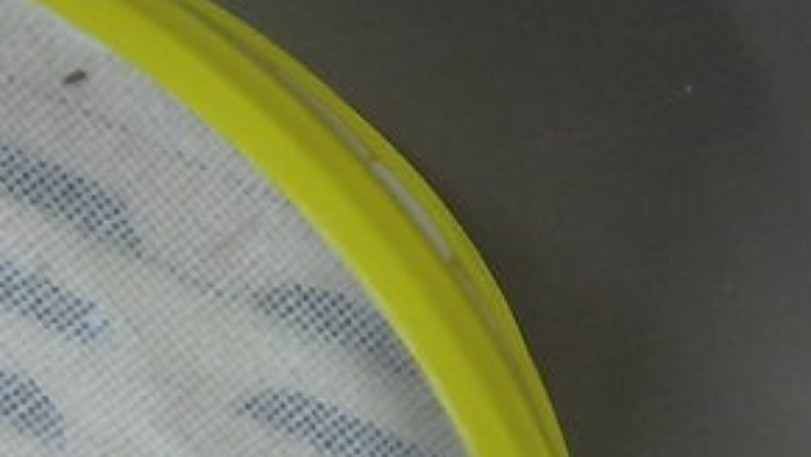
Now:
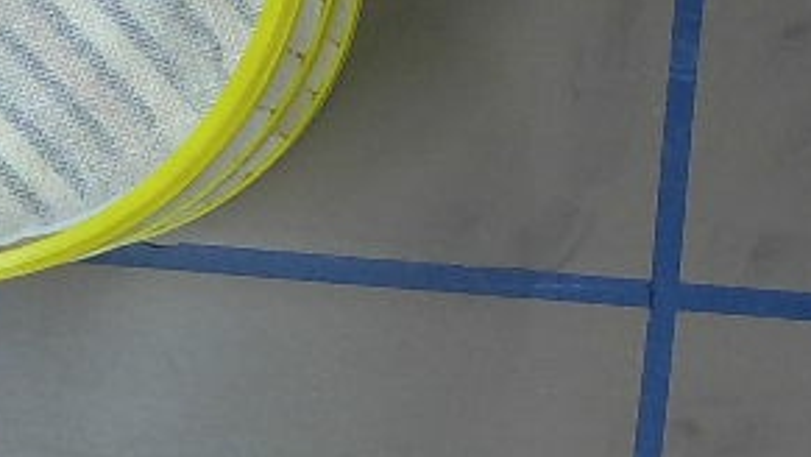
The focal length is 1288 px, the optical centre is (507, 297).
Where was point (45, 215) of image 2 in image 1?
out of view
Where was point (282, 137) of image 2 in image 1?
out of view
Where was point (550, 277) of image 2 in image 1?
out of view
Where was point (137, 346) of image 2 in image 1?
out of view
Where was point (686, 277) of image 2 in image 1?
out of view
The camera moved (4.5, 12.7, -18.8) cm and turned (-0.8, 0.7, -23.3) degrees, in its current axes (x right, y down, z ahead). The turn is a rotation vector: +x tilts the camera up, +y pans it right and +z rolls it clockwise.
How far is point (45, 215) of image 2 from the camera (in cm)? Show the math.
In image 1: out of view, so can't triangulate
Estimated depth: about 37.0 cm
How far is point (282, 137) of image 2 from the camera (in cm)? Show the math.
In image 1: out of view, so can't triangulate
Estimated depth: about 41.9 cm
